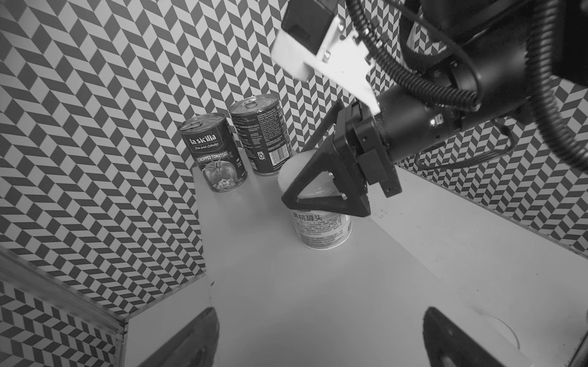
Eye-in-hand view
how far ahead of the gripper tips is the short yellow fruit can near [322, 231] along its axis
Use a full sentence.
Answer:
In the pointing direction, the distance still to close between the jaws and the short yellow fruit can near [322, 231] is 5.1 in.
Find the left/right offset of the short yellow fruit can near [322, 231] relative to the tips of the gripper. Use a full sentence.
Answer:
The TCP must translate sideways to align with the short yellow fruit can near [322, 231], by 0.3 in to the right.
